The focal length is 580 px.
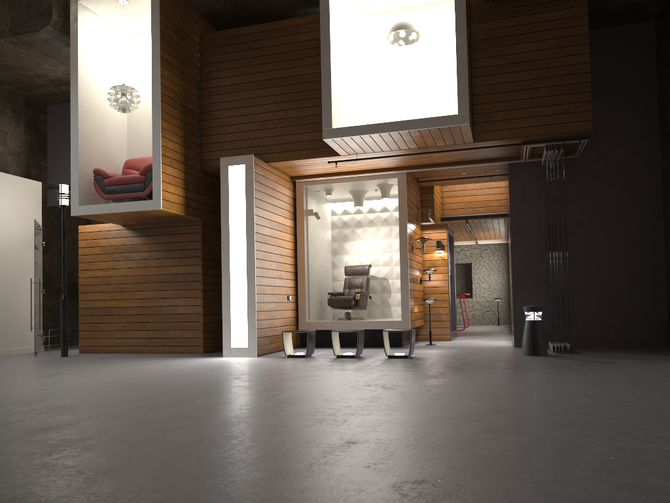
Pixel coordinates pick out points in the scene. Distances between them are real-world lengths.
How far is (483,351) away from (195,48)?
267 inches

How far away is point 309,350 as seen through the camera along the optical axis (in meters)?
8.50

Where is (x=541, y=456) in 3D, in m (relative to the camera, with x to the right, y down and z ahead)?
(1.01, 0.87, 2.85)

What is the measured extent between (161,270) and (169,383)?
4258 mm

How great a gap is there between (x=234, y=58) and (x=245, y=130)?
1.23 metres

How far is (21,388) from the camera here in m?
5.77

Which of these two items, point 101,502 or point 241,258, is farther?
point 241,258

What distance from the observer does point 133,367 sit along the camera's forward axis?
24.9ft

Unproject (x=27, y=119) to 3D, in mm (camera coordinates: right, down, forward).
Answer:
(-6212, -3245, 11694)

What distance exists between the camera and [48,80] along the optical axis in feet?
35.6

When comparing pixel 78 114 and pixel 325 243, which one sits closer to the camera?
pixel 78 114

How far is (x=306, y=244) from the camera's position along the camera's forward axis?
10.5m

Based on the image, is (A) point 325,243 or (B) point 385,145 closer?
(B) point 385,145

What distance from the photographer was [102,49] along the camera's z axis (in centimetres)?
959

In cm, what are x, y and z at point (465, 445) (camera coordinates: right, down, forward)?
(70, 88, 310)

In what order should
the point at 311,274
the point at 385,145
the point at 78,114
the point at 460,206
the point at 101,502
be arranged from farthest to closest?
the point at 460,206, the point at 311,274, the point at 78,114, the point at 385,145, the point at 101,502

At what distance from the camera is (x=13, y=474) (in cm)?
274

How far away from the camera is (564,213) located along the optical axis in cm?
824

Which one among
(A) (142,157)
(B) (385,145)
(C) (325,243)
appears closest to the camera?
(B) (385,145)

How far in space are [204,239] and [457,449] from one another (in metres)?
7.42

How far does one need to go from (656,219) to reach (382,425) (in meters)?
7.29

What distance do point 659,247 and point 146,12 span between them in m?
8.96

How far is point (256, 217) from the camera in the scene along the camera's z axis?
888 centimetres
